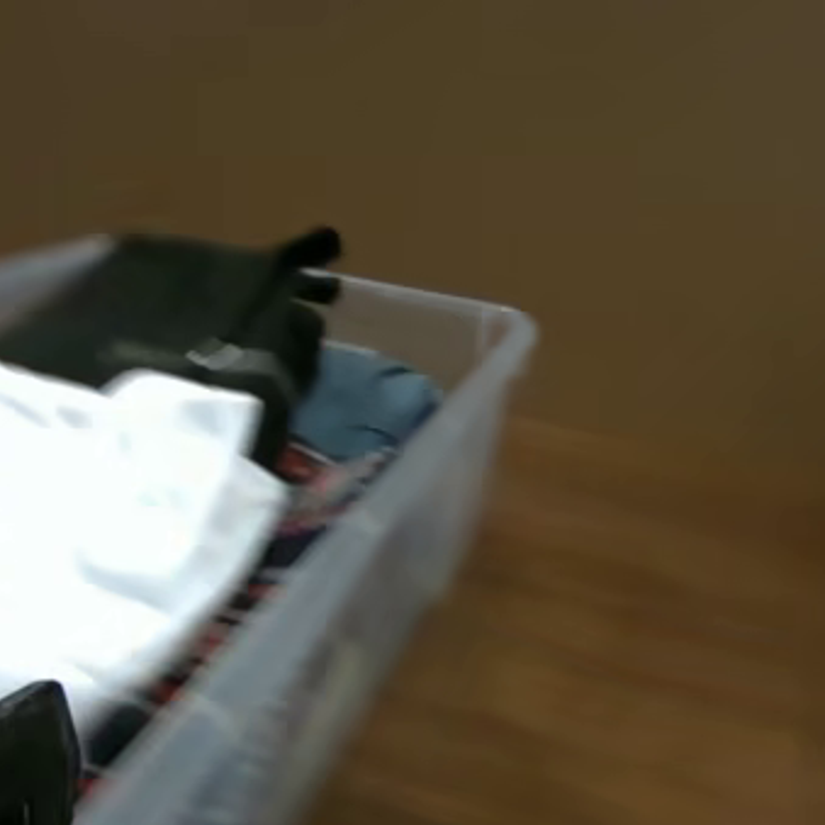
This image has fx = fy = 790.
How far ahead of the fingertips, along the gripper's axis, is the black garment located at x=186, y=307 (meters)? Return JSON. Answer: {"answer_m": 0.278}
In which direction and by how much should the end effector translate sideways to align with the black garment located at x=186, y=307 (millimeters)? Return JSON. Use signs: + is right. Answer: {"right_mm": -133}
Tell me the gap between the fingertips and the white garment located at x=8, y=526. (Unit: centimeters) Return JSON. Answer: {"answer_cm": 19.3}
